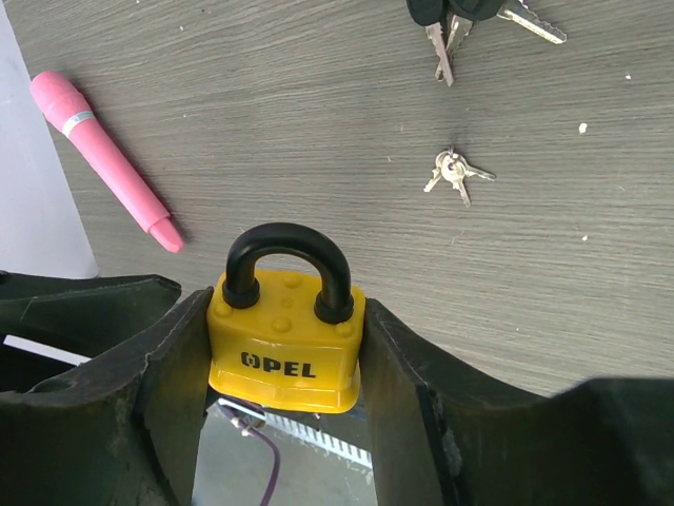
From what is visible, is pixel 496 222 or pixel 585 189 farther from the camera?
pixel 496 222

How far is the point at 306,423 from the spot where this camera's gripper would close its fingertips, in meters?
0.378

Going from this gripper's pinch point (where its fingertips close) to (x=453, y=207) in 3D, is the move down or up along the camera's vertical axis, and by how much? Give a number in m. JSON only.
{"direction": "up", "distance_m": 0.047}

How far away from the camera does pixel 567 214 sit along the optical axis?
0.894 feet

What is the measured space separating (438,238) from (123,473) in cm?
28.1

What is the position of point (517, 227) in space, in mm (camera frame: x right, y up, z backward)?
(110, 16, -290)

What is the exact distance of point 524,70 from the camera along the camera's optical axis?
0.831 ft

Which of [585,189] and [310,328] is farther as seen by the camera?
[585,189]

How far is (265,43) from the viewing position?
1.081 feet

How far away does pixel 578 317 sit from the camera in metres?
0.294

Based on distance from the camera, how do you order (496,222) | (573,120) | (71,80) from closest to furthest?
(573,120) < (496,222) < (71,80)

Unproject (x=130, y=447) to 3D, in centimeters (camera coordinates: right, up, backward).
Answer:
(-3.0, -2.8, -6.3)

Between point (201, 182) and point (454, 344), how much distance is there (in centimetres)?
26.9

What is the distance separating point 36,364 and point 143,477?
0.171m

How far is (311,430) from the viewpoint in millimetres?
491

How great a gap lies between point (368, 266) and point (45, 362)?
0.232m

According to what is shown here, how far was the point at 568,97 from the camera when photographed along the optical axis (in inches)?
9.78

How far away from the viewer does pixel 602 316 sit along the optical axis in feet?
0.935

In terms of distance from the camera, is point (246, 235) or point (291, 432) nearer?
point (246, 235)

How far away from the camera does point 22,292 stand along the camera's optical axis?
17.6 cm

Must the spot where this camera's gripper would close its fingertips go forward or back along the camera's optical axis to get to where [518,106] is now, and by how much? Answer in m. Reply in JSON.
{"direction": "forward", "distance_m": 0.114}

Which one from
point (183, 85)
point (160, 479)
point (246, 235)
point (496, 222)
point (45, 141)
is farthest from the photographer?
point (45, 141)

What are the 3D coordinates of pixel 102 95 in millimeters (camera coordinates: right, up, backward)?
(-247, 166, -457)

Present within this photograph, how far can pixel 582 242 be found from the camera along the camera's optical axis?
0.274 meters

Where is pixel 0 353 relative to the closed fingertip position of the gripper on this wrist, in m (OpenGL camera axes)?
(-0.134, -0.028, -0.040)

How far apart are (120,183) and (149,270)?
13.4cm
